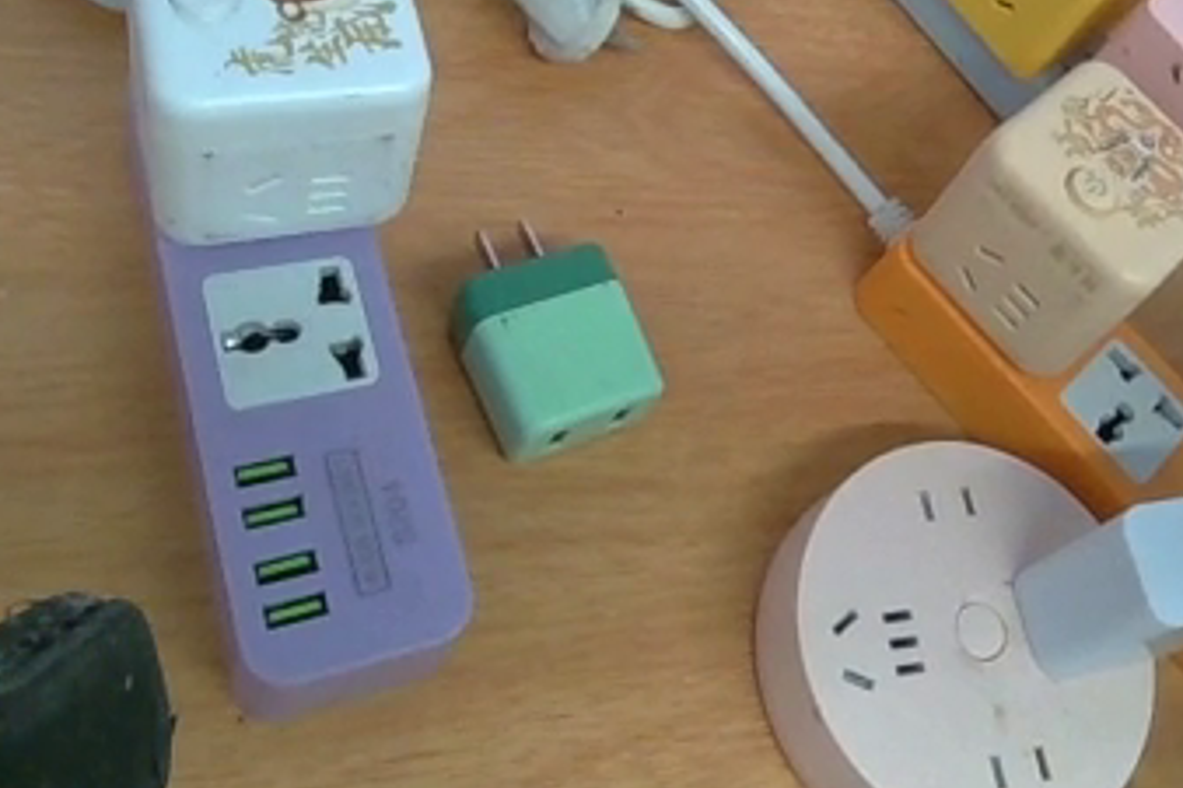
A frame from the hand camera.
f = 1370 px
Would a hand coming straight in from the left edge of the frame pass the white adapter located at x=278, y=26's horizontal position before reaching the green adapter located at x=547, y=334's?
Yes

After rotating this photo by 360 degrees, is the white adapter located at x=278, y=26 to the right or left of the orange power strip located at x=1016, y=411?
Left

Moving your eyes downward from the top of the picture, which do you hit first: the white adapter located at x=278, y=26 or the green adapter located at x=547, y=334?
The white adapter

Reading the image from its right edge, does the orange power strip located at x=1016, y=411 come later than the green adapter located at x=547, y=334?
No

